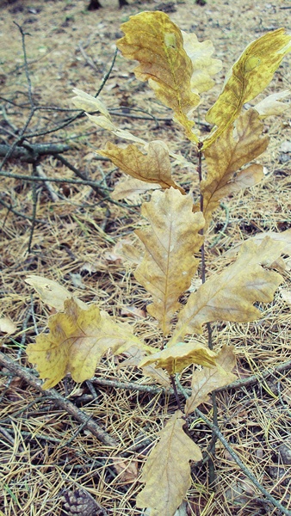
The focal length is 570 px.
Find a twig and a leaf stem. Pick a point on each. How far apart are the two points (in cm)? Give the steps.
Twig: pixel (34, 208), depth ≈ 76.8 cm
Leaf stem: pixel (176, 391), depth ≈ 46.8 cm
Difference in the image plane ≈ 24.9 cm
Depth difference = 76.8 - 46.8 = 30.0 cm
Total distance = √(difference in the image plane² + depth difference²) = √(24.9² + 30.0²) = 39.0 cm
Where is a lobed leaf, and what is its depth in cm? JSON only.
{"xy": [169, 252], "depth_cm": 41.0}
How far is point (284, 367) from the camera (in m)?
0.58
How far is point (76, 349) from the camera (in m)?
0.40
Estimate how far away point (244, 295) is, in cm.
39.1
